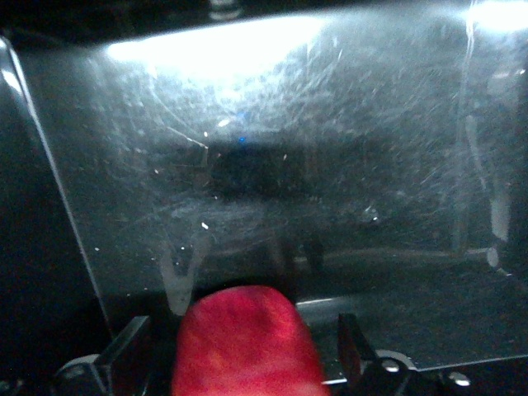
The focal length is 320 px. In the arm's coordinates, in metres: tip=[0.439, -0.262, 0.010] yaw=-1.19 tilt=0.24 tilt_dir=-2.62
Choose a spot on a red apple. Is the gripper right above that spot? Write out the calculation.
Red apple: pixel (246, 342)
Where the gripper would land: (247, 301)
Error right in the picture ~ 0.001 m
Error up in the picture ~ 0.014 m (as if seen from straight overhead; perspective puts the point's pixel below the landing spot)
Picture right, in the arm's axes = (cos(yaw), sin(yaw)) = (cos(-1.19), sin(-1.19)) = (0.372, -0.928)
Picture up, in the arm's axes = (-sin(yaw), cos(yaw)) = (0.928, 0.372)
Move = error right * picture right + error up * picture up = 0.001 * (0.372, -0.928) + 0.014 * (0.928, 0.372) = (0.013, 0.004) m
New position = tip + move = (0.439, -0.262) + (0.013, 0.004) = (0.452, -0.258) m
Distance to move = sqrt(0.013**2 + 0.004**2) = 0.014 m
Lined up (within 0.02 m)? 0.014 < 0.02, so yes
